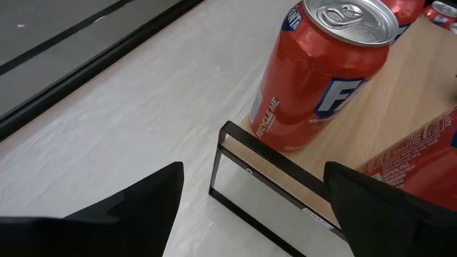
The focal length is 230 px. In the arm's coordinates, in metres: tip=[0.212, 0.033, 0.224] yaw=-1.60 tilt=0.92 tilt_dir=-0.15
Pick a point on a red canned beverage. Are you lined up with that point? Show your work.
Red canned beverage: at (415, 166)
Going straight down, the gripper lands at: (210, 238)
Error right in the image ≈ 0.100 m
Error up in the image ≈ 0.011 m
Image right, in the arm's axes = (cos(yaw), sin(yaw)) = (cos(-1.60), sin(-1.60)) = (-0.029, -1.000)
Image up, in the arm's axes = (-sin(yaw), cos(yaw)) = (1.000, -0.029)
Move = error right × image right + error up × image up = 0.100 × (-0.029, -1.000) + 0.011 × (1.000, -0.029) = (0.008, -0.100) m
Goal = tip + move = (0.212, 0.033) + (0.008, -0.100) = (0.220, -0.067) m
Length of the move = √(0.008² + (-0.100)²) = 0.100 m
Lined up (within 0.02 m)? 0.100 ≥ 0.02, so no
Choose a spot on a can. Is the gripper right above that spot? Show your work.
Can: at (337, 36)
Going straight down, the gripper lands at: (210, 238)
Error right in the image ≈ 0.038 m
Error up in the image ≈ 0.059 m
Image right, in the arm's axes = (cos(yaw), sin(yaw)) = (cos(-1.60), sin(-1.60)) = (-0.029, -1.000)
Image up, in the arm's axes = (-sin(yaw), cos(yaw)) = (1.000, -0.029)
Move = error right × image right + error up × image up = 0.038 × (-0.029, -1.000) + 0.059 × (1.000, -0.029) = (0.058, -0.040) m
Goal = tip + move = (0.212, 0.033) + (0.058, -0.040) = (0.270, -0.007) m
Length of the move = √(0.058² + (-0.040)²) = 0.070 m
Lined up (within 0.02 m)? 0.070 ≥ 0.02, so no
